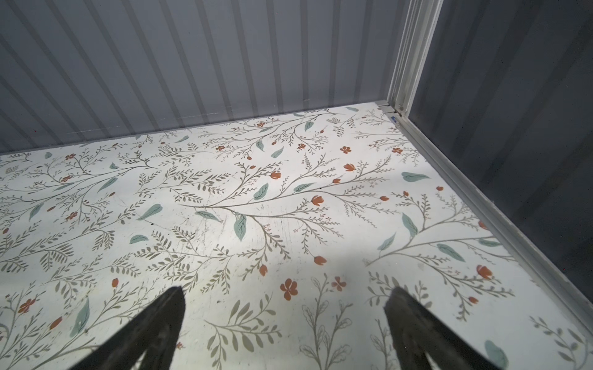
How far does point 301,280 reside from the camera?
0.646 feet

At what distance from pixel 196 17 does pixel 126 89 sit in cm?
20.0

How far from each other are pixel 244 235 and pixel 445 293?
19.6cm

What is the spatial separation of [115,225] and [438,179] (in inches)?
16.53

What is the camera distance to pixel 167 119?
1.510 feet

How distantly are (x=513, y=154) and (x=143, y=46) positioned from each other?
57.6 centimetres

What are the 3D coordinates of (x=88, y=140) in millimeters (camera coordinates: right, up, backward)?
(-451, 87, -476)

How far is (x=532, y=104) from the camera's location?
0.227 meters

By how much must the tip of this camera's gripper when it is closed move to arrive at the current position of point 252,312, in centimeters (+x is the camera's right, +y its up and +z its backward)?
(-2.8, -5.8, -8.8)

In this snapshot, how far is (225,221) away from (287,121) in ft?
0.754

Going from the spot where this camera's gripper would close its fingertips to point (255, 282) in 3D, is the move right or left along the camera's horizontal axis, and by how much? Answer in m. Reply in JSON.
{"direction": "left", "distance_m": 0.028}

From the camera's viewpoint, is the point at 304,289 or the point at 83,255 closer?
the point at 304,289

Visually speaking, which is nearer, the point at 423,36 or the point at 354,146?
the point at 354,146

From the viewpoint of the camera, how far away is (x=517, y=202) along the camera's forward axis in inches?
9.98

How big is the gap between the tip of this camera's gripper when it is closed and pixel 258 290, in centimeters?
11.3

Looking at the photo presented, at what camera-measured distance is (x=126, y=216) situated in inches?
10.91

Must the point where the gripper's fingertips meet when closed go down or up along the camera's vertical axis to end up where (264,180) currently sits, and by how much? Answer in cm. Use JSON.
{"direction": "up", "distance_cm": 5.0}

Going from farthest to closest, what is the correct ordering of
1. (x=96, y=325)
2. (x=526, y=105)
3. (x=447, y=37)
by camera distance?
(x=447, y=37) > (x=526, y=105) > (x=96, y=325)

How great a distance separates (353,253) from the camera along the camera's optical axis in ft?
0.689

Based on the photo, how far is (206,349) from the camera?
0.550ft

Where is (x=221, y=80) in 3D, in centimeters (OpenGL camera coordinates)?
(-12.8, 18.7, -41.7)

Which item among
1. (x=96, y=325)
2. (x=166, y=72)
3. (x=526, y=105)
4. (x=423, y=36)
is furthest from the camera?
(x=166, y=72)

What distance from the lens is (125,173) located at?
1.127 feet

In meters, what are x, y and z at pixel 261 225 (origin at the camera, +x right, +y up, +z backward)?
(-0.029, -0.050, -0.244)

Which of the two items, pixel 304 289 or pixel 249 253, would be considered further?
pixel 249 253

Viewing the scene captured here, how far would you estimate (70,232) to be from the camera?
268 millimetres

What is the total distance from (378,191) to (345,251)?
0.307 ft
